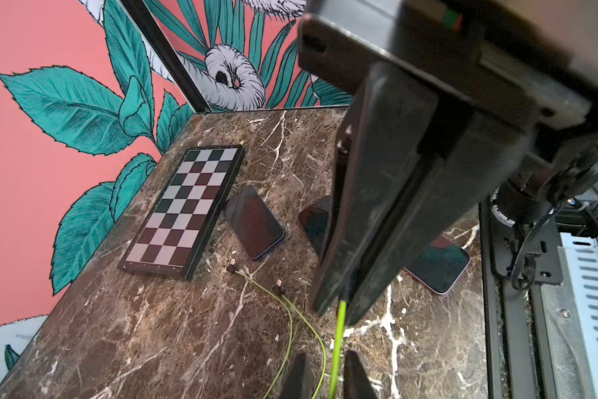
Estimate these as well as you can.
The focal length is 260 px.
[request] Can I get the width of the dark phone at (258,228)?
[reply] 7.0cm
[request] Q: distance between the dark phone at (258,228) and the checkerboard at (166,248)?
[reply] 16.2cm
[request] Depth reading at the checkerboard at (166,248)?
[reply] 45.9cm
